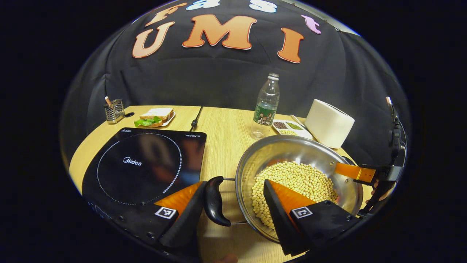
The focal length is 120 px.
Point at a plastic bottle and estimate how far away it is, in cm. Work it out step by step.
Pixel: (266, 106)
Edges: (256, 103), (277, 108)
Apparent span = √((277 − 256)² + (108 − 103)²) = 22 px
True span ≈ 6.0 cm
Depth = focal length × true span ÷ apparent span = 120 × 6.0 ÷ 22 = 32.7 cm
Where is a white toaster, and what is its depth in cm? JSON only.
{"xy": [328, 122], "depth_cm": 32.4}
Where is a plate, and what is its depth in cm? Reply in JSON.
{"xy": [168, 121], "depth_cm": 37.8}
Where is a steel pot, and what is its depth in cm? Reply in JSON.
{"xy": [292, 153], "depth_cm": 26.4}
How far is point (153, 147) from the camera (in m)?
0.199
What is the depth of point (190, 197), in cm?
10.0
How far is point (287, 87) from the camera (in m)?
0.514
